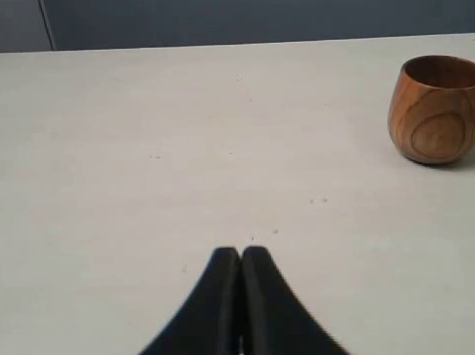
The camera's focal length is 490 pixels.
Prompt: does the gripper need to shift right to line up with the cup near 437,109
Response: yes

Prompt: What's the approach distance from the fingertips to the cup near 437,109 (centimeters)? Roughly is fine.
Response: Approx. 27 cm.

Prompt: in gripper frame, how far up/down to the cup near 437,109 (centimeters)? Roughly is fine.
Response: Down by 3 cm.

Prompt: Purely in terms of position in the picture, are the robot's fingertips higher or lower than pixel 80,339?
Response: Higher.

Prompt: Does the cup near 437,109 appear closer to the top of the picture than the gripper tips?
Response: Yes.

